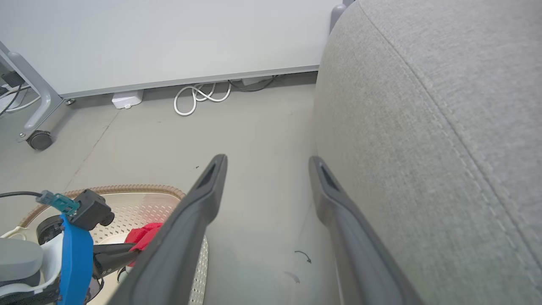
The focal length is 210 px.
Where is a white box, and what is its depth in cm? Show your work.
Position in the image: (127, 100)
Edge pixels: (112, 101), (142, 98)
Apparent size = sqrt((142 - 112)**2 + (101 - 98)**2) = 30 px
Actual size ~ 9.9 cm
Distance from the camera = focal length * actual size / apparent size = 210 * 9.9 / 30 = 69.3 cm
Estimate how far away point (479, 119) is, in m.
0.108
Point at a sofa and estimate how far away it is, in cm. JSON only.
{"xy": [423, 106], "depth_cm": 13.4}
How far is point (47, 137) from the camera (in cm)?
62.5
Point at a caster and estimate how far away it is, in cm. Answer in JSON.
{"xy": [39, 140], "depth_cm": 60.8}
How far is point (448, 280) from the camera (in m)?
0.093
